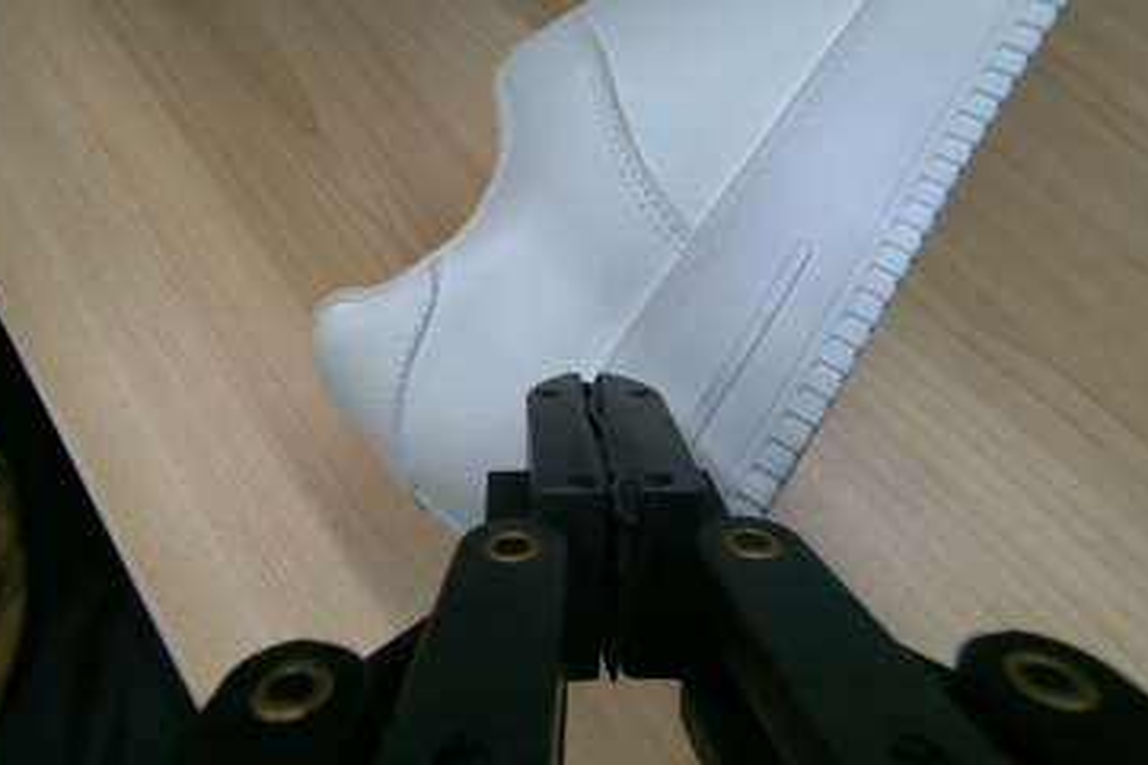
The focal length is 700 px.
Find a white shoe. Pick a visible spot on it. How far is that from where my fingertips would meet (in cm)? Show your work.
Where the fingertips would meet: pixel (583, 422), depth ~ 11.2 cm
White shoe: pixel (741, 135), depth ~ 13.0 cm
Forward = object depth - fingertip depth = 13.0 - 11.2 = 1.8 cm
Right of the fingertips ~ 3.1 cm
Down from the fingertips ~ -5.3 cm
Distance = sqrt(forward**2 + right**2 + down**2) = sqrt(1.8**2 + 3.1**2 + (-5.3)**2) = 6.4 cm
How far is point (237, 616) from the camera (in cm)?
18.7
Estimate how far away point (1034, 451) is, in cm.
19.3
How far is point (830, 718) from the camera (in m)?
0.048
